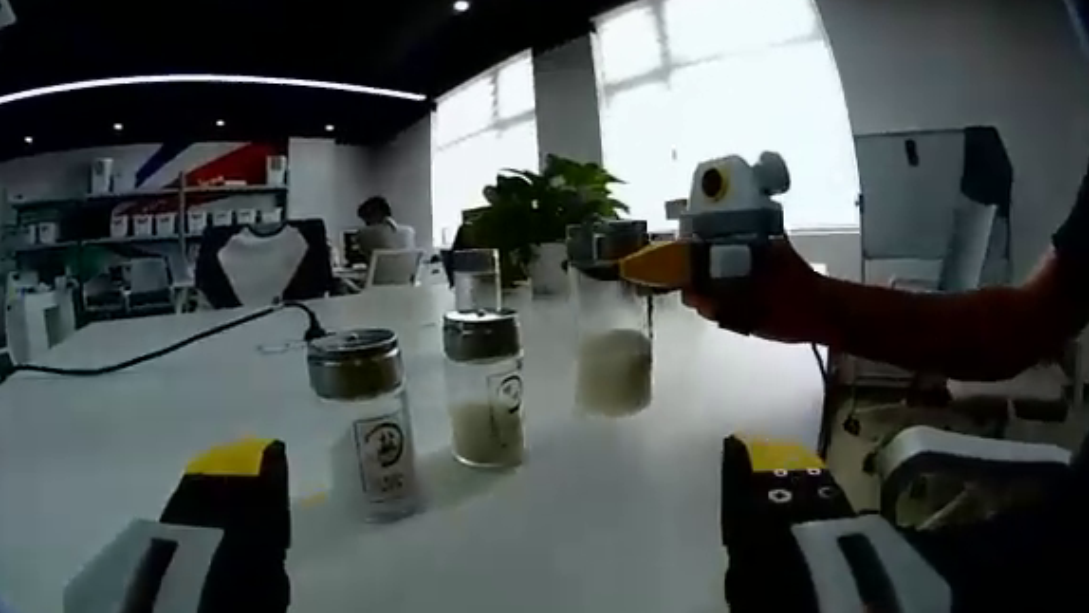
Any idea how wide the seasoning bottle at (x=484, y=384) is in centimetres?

4.2 cm

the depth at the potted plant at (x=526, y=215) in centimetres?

101.1 cm

